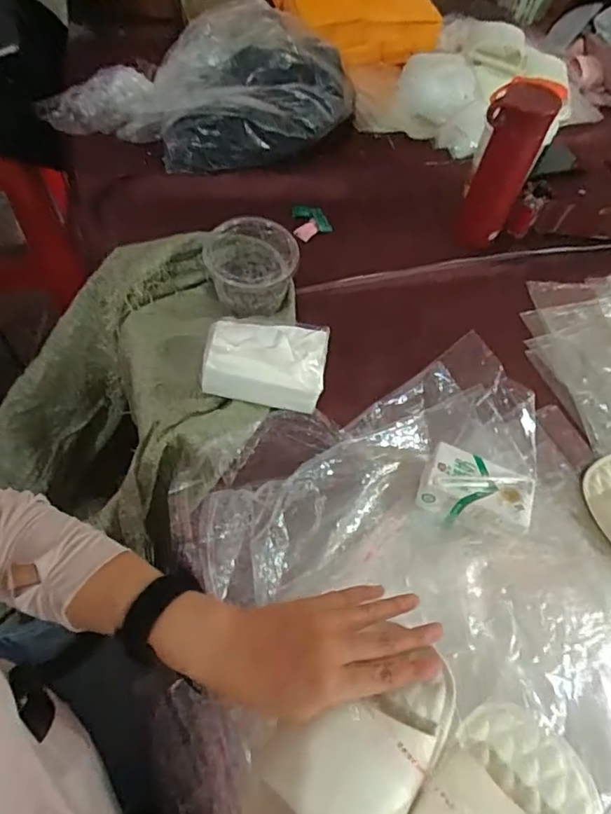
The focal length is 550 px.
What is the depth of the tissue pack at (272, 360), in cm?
62.5
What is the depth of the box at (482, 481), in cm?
57.8
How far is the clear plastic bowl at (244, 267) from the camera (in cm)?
69.8
